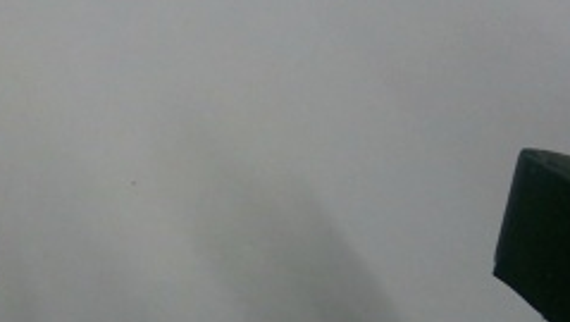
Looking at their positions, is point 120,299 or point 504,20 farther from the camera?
point 504,20

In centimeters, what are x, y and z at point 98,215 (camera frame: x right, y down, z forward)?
(-5.7, 1.7, 15.1)

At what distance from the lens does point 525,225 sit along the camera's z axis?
0.09 m

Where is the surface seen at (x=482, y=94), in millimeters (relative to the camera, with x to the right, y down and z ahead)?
(61, -21, 176)

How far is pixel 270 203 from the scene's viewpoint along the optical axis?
0.516 feet

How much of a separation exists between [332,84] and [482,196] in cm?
5.6

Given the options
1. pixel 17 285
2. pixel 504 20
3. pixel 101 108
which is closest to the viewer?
pixel 17 285

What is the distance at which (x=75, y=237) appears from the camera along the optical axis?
0.15 m

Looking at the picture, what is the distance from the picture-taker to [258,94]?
0.17m

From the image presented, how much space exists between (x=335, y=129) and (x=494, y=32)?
64 millimetres

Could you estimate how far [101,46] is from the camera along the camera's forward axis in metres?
0.17

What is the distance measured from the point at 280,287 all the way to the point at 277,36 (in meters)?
0.08

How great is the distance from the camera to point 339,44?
179 millimetres

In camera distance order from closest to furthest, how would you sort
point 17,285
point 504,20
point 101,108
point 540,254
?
1. point 540,254
2. point 17,285
3. point 101,108
4. point 504,20

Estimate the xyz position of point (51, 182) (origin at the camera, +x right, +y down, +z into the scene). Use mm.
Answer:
(-73, 7, 154)

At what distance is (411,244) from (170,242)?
7.0 centimetres

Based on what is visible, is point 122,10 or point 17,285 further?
point 122,10

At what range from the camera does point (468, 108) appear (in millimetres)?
173

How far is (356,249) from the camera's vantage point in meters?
0.15

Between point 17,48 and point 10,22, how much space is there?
0.47 inches

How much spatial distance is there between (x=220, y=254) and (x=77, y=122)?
0.06m

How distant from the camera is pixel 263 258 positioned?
0.496ft

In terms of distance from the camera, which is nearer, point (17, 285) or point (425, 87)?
point (17, 285)
